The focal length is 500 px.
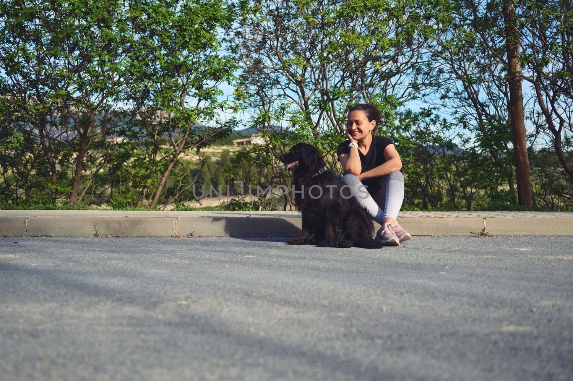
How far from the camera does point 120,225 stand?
6.75 metres

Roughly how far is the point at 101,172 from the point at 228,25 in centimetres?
436

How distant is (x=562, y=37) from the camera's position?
10681mm

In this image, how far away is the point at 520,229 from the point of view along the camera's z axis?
6851 mm

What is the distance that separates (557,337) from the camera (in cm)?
229

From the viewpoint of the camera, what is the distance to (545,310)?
278 centimetres

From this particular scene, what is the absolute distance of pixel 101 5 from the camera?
9.77m

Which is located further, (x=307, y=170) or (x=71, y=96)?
(x=71, y=96)

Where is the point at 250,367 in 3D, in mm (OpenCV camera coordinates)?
(-135, 671, 1907)

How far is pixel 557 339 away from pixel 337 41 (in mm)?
9234

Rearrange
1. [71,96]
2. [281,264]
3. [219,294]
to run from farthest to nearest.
[71,96] → [281,264] → [219,294]

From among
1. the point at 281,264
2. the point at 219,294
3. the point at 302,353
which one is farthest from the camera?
the point at 281,264

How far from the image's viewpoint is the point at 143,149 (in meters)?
11.2

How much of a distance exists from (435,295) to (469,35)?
955cm

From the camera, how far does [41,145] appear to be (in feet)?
35.7

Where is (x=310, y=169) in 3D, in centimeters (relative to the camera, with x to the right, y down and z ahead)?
(27, -24, 563)

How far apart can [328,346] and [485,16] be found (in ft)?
35.9

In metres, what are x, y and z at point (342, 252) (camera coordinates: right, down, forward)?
(0.58, 0.64, 5.17)

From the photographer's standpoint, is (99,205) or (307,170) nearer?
(307,170)

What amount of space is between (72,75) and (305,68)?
482cm

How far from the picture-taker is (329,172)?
18.2 ft

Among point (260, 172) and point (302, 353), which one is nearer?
point (302, 353)

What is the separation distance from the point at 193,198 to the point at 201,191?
0.83ft
